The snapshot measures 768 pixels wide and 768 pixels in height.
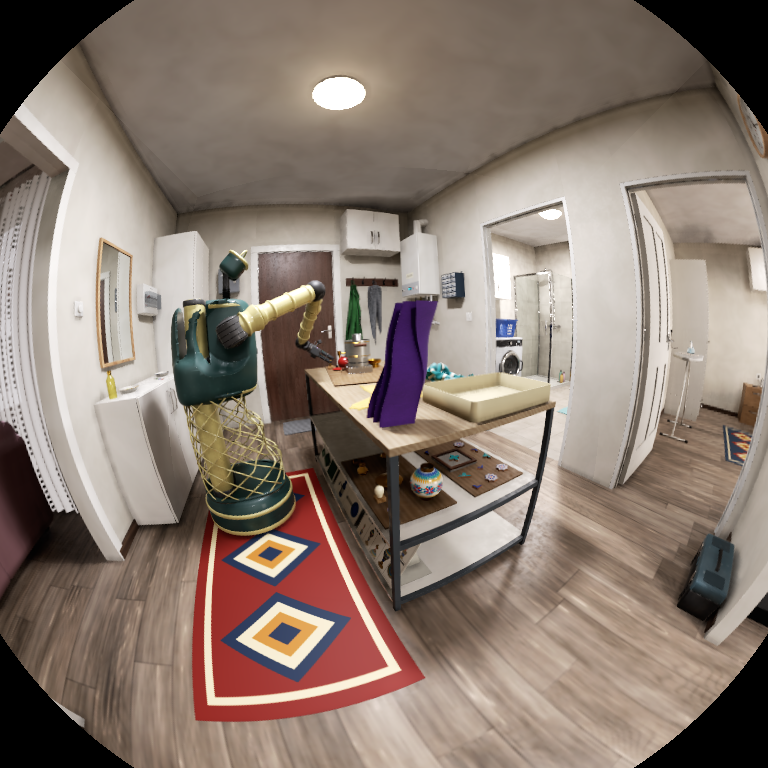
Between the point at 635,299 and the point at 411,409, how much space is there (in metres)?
1.556

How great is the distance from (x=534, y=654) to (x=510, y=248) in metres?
5.238

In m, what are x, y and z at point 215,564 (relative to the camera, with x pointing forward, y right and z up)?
(0.988, -0.840, -0.900)

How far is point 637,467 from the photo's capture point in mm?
1474

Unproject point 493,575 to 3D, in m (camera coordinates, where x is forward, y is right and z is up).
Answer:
(0.958, 0.489, -0.855)

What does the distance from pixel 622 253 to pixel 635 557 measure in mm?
1711

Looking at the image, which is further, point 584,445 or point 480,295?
point 480,295

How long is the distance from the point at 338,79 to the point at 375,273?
2.454 m

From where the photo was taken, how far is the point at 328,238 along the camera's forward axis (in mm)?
2965

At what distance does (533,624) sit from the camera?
655 mm

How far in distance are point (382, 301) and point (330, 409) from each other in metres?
1.512

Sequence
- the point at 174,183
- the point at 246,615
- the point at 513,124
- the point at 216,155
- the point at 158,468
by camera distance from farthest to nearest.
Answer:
the point at 174,183 → the point at 216,155 → the point at 513,124 → the point at 158,468 → the point at 246,615

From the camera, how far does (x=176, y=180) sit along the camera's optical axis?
151.7 centimetres

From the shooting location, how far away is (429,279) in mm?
2879

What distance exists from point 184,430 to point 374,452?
4.978ft

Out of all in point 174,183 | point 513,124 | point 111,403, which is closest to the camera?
point 111,403

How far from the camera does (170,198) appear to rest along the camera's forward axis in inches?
69.56

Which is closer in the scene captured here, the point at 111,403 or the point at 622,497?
the point at 111,403

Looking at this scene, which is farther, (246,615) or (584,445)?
(584,445)

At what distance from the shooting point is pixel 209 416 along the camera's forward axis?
3.726ft

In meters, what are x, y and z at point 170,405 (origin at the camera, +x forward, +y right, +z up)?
(1.508, -1.475, -0.149)

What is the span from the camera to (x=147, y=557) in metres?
0.890

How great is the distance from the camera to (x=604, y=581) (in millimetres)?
723
